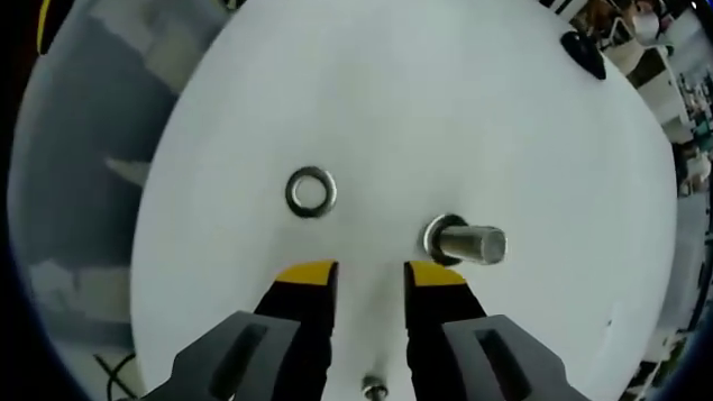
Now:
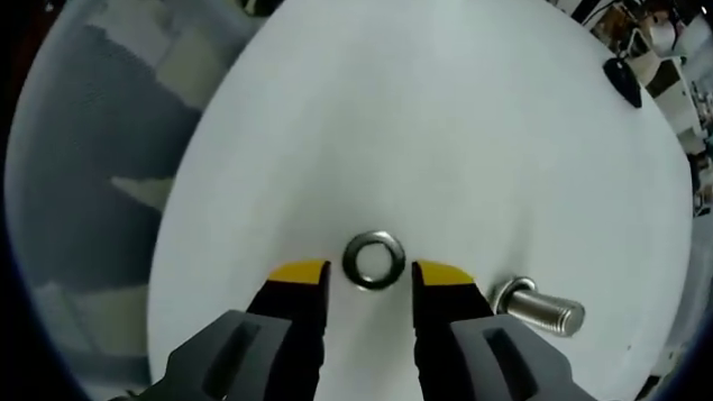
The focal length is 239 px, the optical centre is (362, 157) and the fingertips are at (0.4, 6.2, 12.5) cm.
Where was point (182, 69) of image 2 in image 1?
[166, 58]
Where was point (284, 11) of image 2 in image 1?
[254, 4]
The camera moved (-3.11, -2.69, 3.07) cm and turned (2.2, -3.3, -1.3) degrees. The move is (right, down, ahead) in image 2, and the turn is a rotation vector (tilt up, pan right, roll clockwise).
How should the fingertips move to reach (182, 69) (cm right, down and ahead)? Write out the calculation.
In image 1: (166, 58)
Lens distortion: too large to triangulate
Depth by eye ≈ 16.2 cm
Right of the camera ≈ -16.6 cm
Down from the camera ≈ -8.1 cm
From the fingertips = (right, down, depth) - fingertips = (-16.6, -8.1, 16.2) - (0.4, 6.2, 12.5) = (-17.0, -14.3, 3.7) cm
Between the fingers? no
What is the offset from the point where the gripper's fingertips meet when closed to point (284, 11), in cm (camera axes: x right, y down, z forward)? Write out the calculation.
In image 1: (254, 4)
Lens distortion: too large to triangulate
Depth by eye ≈ 18.9 cm
Right of the camera ≈ -7.5 cm
Down from the camera ≈ -14.0 cm
From the fingertips = (right, down, depth) - fingertips = (-7.5, -14.0, 18.9) - (0.4, 6.2, 12.5) = (-7.9, -20.2, 6.4) cm
Between the fingers? no
